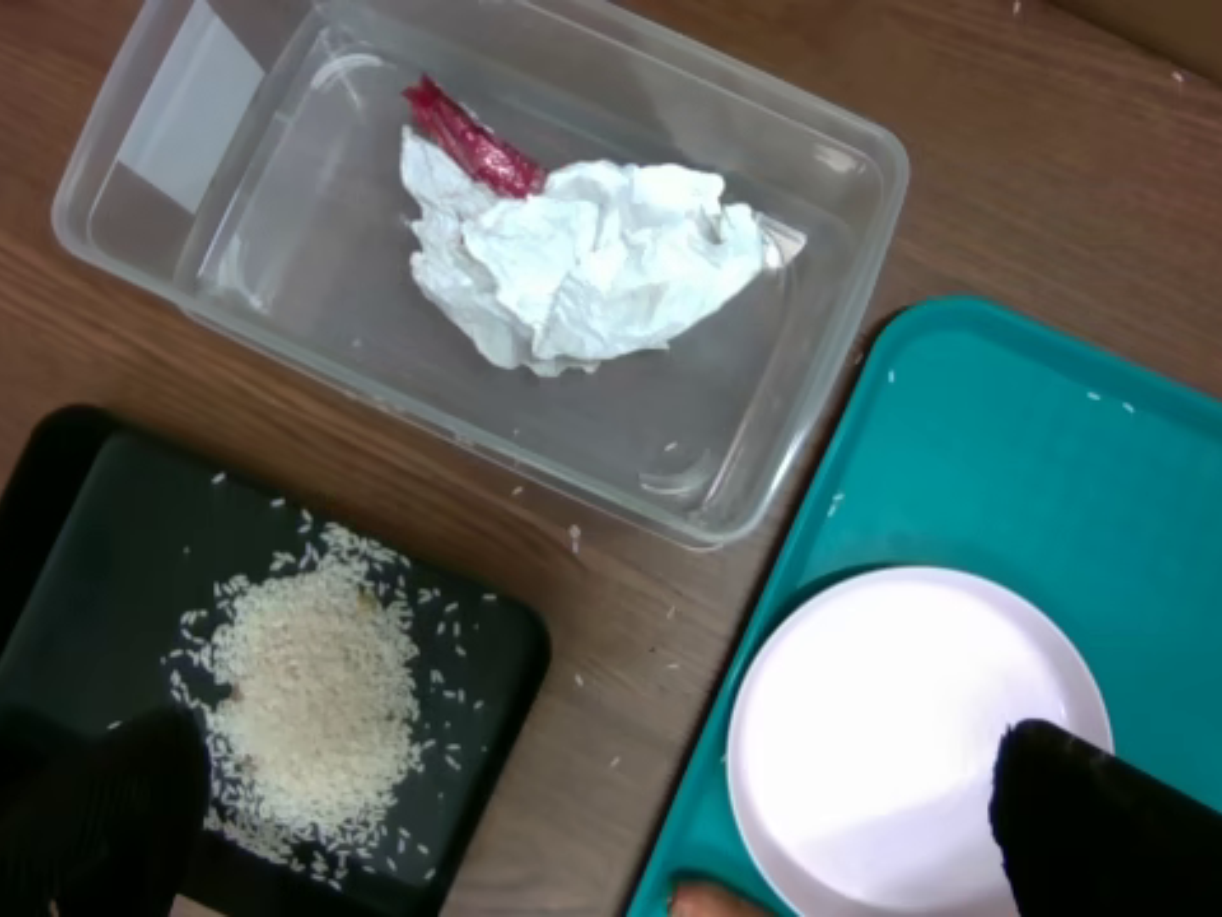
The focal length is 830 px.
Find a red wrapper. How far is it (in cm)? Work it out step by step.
Pixel: (490, 161)
Edges: (405, 91), (532, 192)
Size in pixels = sqrt((532 - 405)^2 + (192 - 91)^2) = 162 px
Real size: about 8.0 cm
Depth = focal length * real size / size in pixels = 830 * 8.0 / 162 = 41.0 cm
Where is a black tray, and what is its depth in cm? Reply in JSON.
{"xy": [118, 536], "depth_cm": 42.3}
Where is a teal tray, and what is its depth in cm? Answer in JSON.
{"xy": [1034, 467], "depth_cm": 42.6}
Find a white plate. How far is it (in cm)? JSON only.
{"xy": [915, 661], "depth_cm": 41.6}
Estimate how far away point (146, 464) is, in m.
0.425
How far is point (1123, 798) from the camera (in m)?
0.074
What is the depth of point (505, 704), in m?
0.417
